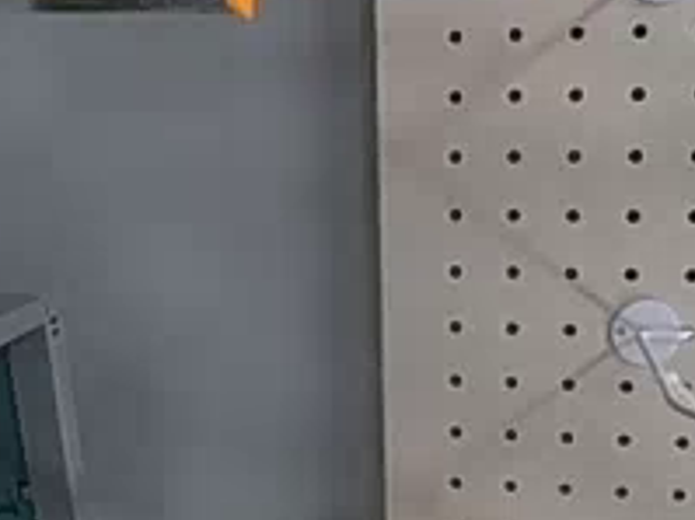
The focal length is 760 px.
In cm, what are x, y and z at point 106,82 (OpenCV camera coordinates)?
(-13.7, -10.2, 44.7)

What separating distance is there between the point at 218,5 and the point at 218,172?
0.157 metres

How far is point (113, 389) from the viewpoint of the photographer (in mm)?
483

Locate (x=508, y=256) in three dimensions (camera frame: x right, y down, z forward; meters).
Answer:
(0.081, -0.002, 0.377)

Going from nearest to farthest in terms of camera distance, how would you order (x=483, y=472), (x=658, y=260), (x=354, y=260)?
(x=658, y=260) → (x=483, y=472) → (x=354, y=260)

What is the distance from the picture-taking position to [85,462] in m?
0.498

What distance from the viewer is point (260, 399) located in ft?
1.512

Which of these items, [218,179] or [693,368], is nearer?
[693,368]

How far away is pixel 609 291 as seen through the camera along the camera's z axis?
1.206 ft

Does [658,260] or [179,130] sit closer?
[658,260]

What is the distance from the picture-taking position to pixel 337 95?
1.361 ft

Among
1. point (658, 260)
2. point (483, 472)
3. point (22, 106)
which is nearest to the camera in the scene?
point (658, 260)

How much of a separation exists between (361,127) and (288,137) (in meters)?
0.042

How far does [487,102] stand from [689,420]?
0.623ft

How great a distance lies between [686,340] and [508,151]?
129 millimetres

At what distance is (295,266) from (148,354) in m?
0.111

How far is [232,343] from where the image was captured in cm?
45.8

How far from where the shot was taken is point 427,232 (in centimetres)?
38.5

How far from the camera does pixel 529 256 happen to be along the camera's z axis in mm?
374

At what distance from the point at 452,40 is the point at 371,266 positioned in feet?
0.434

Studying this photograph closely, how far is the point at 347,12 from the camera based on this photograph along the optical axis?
1.328 feet

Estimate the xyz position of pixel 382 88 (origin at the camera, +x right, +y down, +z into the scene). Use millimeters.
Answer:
(18, -86, 379)
